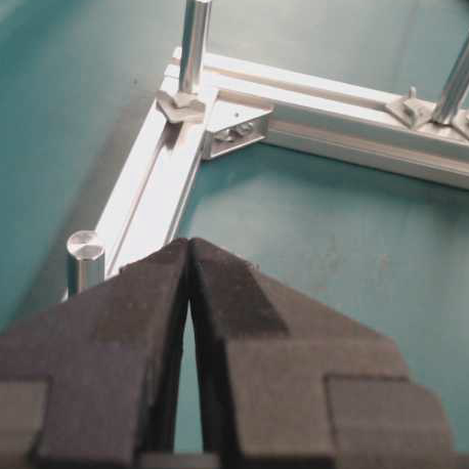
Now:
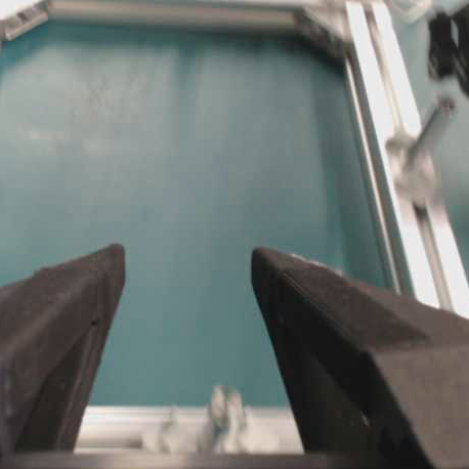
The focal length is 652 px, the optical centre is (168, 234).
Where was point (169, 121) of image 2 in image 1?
[427, 313]
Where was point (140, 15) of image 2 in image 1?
[386, 155]
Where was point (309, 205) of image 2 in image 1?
out of view
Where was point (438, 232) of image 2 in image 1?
out of view
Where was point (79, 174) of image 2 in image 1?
hidden
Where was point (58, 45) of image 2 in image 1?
[274, 177]
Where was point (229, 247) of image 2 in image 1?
out of view
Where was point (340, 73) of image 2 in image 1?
out of view
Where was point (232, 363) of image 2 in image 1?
out of view
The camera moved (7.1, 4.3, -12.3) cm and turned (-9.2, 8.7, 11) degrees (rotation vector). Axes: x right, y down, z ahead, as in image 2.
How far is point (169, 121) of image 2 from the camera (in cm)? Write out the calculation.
Same point in image 1: (427, 313)
Lens distortion: small
With the camera's turn undone = (427, 313) rotated by (9.2, -8.7, -11) degrees = (318, 168)
Parallax in x = 318 - 169 = 149 px
Pixels from centre = 318 - 168 = 150 px
Depth = (focal length * move right - pixels from centre * move ahead) / parallax = (652 * 7.1 - 150 * (-12.3)) / 149 = (4629.2 - (-1845)) / 149 = 6474.2 / 149 = 43.5 cm
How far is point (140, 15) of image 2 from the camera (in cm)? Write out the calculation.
Same point in image 1: (386, 155)
Lens distortion: small
With the camera's turn undone = (386, 155) rotated by (9.2, -8.7, -11) degrees = (258, 20)
Parallax in x = 258 - 140 = 118 px
Pixels from centre = 258 - 168 = 90 px
Depth = (focal length * move right - pixels from centre * move ahead) / parallax = (652 * 7.1 - 90 * (-12.3)) / 118 = (4629.2 - (-1107)) / 118 = 5736.2 / 118 = 48.6 cm
